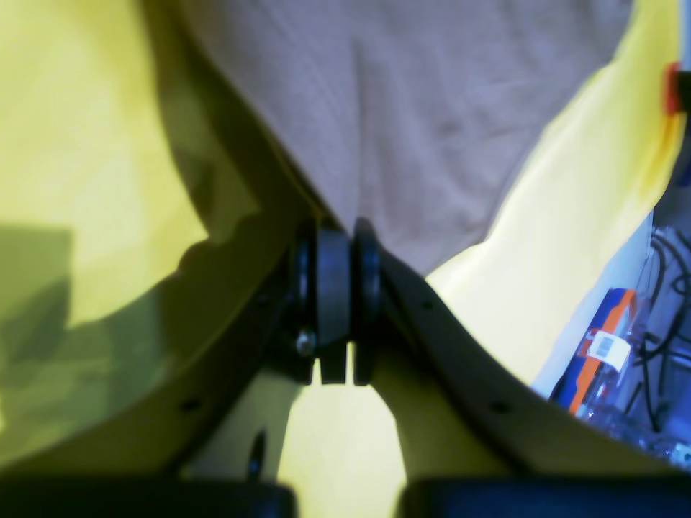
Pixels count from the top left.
Query: From the camera's point of view, how much farther is pixel (147, 331) than pixel (425, 315) in cm? No need to be exact. Number only.
Result: 5
Query: When you look at this photo, can you tell me which of the two, pixel (635, 72) or pixel (157, 373), is positioned farther away from the camera that took it?
Result: pixel (635, 72)
Query: Measure pixel (147, 331) to pixel (560, 70), straight line. Answer in cm. No need to be exact. Number only.
Result: 28
Query: If I'm looking through this camera, how far away is pixel (560, 70) in cm? No need to be exact. Number only.
Result: 25
Query: Out of pixel (540, 234) and pixel (273, 224), which is closer in?
Result: pixel (273, 224)
Query: What's the spatial distance between pixel (635, 72) and pixel (273, 224) in cm? No need to be exact. Number only.
Result: 43
